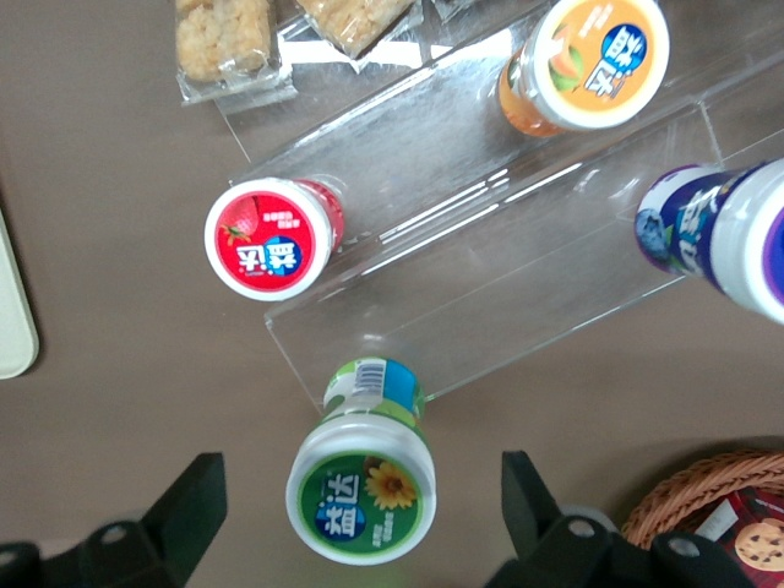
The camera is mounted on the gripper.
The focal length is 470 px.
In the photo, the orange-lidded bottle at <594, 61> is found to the right of the gripper.
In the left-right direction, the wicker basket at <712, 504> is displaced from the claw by 0.261 m to the right.
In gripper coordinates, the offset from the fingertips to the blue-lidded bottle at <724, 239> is 0.118 m to the right, 0.071 m up and 0.009 m forward.
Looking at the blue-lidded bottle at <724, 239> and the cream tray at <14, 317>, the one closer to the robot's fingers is the blue-lidded bottle.
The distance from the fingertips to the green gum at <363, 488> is 0.019 m.
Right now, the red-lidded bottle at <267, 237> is 0.106 m from the gripper tips.
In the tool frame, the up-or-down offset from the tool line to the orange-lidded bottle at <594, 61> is 0.141 m up.
